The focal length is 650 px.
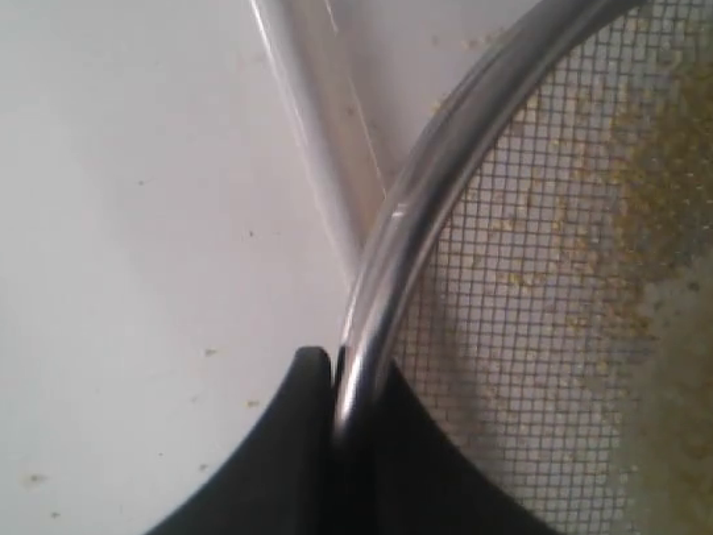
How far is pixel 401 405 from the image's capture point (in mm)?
95

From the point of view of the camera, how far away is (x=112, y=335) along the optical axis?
6.67 inches

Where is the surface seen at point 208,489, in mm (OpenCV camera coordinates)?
(-17, 25, 75)

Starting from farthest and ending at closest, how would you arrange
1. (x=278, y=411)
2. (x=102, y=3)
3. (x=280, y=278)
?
(x=280, y=278), (x=102, y=3), (x=278, y=411)

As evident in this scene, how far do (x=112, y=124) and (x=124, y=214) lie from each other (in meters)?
0.022

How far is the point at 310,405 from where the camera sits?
0.094 meters

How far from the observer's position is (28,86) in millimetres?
151

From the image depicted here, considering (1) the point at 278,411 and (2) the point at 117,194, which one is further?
(2) the point at 117,194

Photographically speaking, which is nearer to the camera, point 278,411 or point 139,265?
point 278,411

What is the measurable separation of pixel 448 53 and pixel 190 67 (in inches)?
2.53

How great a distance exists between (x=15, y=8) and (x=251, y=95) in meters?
0.057

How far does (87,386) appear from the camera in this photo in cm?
17.2

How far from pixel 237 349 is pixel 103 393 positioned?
0.037 metres

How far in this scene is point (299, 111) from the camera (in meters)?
0.160

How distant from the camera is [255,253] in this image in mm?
169

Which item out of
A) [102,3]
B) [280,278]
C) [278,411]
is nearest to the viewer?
[278,411]

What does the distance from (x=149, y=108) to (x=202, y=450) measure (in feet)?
0.305

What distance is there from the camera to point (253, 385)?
17.9cm

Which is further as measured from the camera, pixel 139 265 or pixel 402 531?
pixel 139 265

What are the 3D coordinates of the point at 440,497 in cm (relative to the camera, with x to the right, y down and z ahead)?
(0.9, 2.5, 7.4)

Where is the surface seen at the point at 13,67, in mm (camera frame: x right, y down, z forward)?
(-81, -47, 149)

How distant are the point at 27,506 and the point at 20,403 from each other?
1.17 inches

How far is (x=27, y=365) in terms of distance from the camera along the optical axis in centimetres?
16.8
